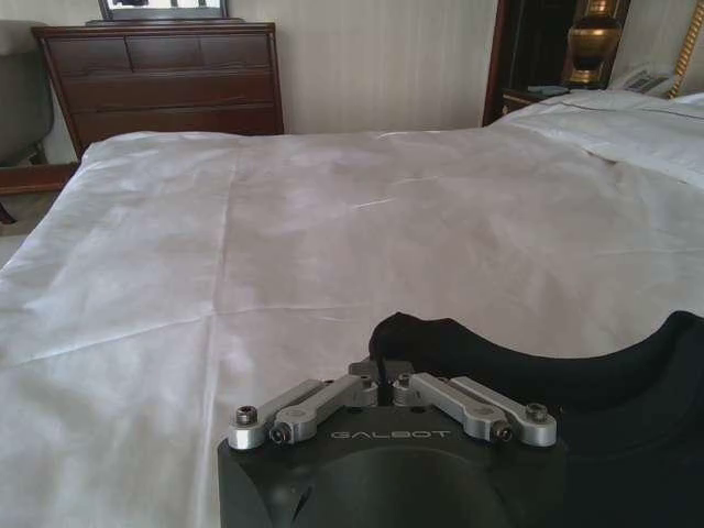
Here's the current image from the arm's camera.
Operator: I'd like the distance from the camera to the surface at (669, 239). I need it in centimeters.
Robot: 59.2
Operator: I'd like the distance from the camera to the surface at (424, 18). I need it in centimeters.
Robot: 291.4
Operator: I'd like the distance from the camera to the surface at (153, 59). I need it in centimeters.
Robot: 224.6
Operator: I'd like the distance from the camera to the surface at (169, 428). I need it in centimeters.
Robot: 32.1
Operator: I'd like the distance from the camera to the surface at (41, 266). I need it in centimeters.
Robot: 56.8
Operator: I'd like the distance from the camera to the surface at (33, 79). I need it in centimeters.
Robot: 224.4
